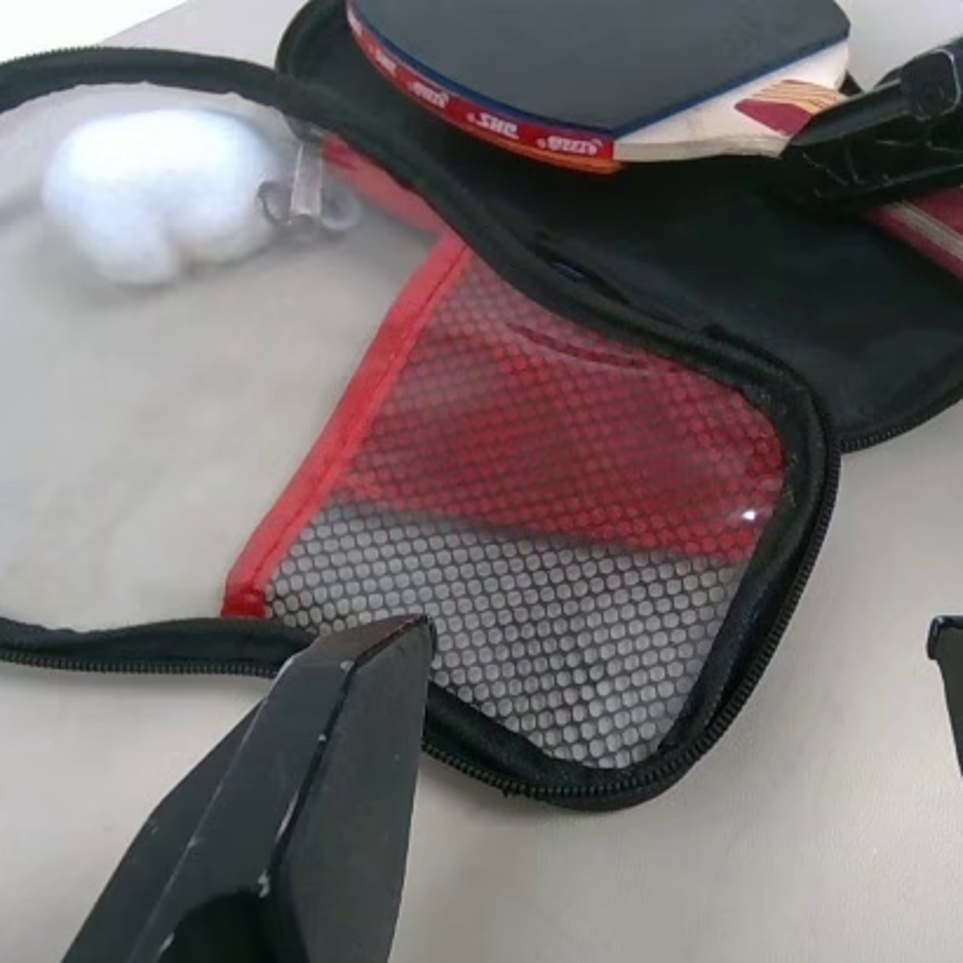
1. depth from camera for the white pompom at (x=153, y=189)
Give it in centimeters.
Around 25.8 centimeters.
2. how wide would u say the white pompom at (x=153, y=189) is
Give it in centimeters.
Around 5.9 centimeters.
